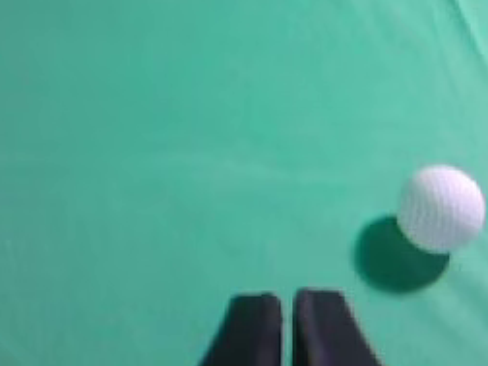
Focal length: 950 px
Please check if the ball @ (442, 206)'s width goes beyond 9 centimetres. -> no
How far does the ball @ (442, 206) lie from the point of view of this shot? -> 42.2 centimetres
